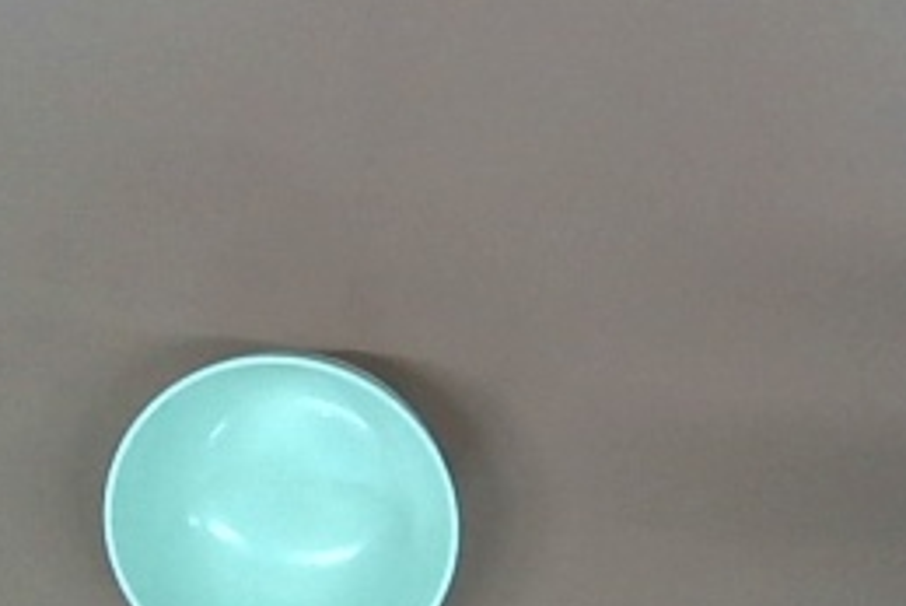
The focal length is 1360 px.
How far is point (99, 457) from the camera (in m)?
0.568
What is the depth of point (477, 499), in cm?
56.7
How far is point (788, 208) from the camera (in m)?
0.539
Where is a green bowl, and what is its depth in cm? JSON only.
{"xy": [278, 499], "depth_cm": 56.2}
